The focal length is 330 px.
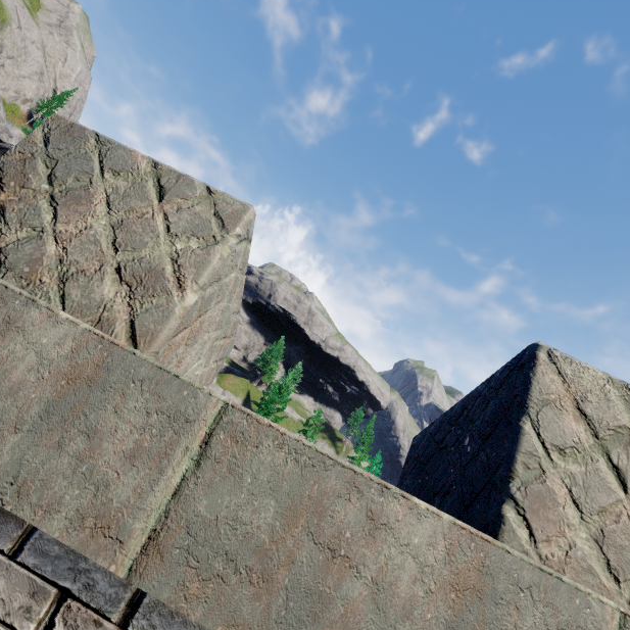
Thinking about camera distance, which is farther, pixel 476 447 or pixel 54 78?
pixel 54 78

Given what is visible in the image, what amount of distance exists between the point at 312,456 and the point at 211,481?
315 millimetres

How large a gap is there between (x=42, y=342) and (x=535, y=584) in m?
1.72

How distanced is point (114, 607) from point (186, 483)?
0.36 meters

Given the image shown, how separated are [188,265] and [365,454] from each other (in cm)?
6556

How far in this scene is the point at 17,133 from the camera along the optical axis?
1198 inches

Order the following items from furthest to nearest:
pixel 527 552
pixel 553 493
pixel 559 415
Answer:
1. pixel 559 415
2. pixel 553 493
3. pixel 527 552

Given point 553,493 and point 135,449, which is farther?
point 553,493

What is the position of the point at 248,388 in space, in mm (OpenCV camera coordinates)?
(-13368, 14615, 65149)

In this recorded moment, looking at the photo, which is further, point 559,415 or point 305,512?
point 559,415

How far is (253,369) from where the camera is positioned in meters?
76.6

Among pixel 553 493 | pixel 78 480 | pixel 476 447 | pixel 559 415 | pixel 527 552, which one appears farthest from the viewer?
pixel 476 447

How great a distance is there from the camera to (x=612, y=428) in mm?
1570

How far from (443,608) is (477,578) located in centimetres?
13

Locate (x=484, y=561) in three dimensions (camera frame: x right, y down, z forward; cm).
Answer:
(51, 74, 100)

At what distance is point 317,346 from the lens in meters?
78.5

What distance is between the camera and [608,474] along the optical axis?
1491 millimetres

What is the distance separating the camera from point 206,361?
2.22 meters

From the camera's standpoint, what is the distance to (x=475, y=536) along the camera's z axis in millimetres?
1017

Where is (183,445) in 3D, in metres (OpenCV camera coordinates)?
(-0.41, 0.41, 1.01)

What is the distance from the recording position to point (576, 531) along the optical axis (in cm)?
139

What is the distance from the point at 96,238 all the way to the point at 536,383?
2.29 metres

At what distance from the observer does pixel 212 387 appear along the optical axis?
57602 millimetres
